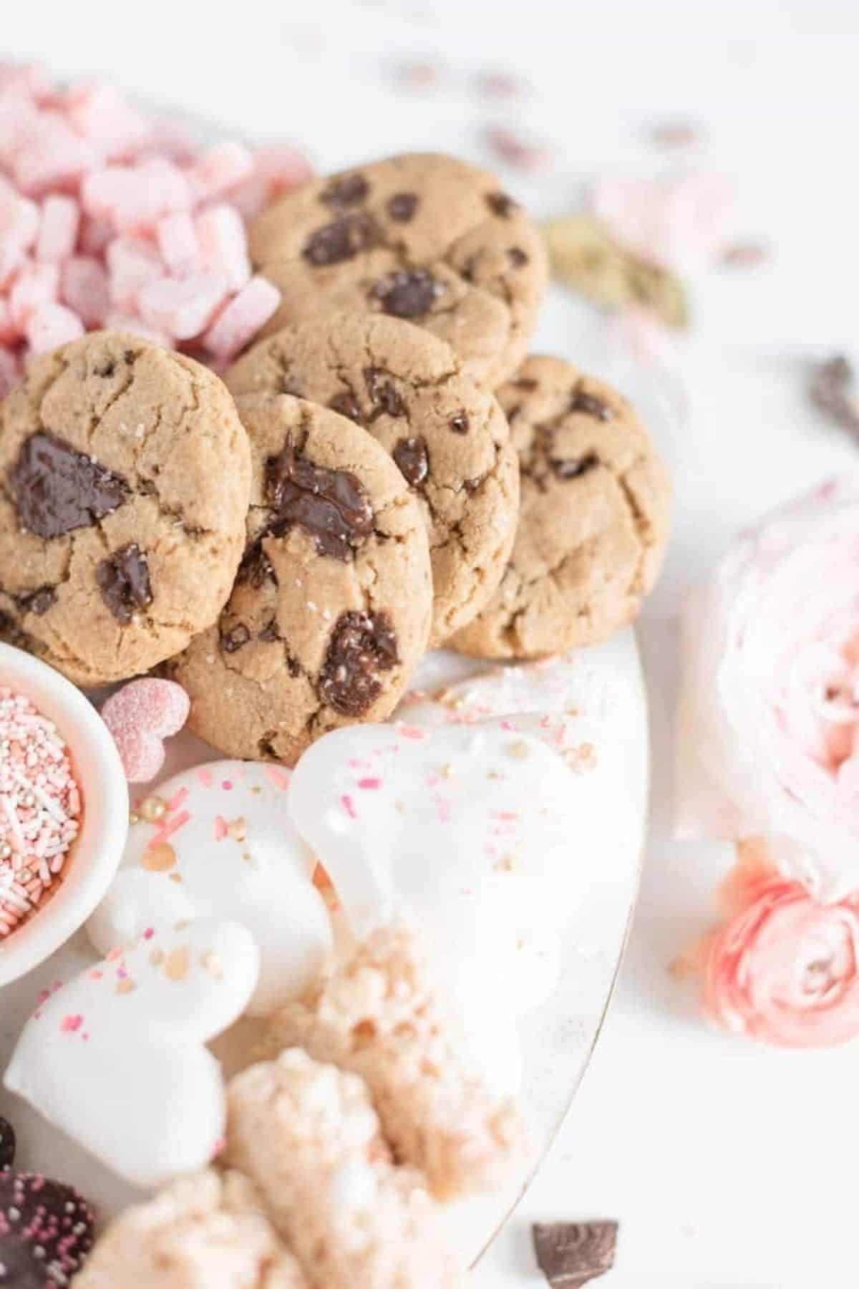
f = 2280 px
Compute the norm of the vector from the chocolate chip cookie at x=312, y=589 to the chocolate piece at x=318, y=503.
16 mm

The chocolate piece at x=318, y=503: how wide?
17 mm

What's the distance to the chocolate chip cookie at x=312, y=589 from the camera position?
425 mm

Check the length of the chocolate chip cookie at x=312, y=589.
65 mm

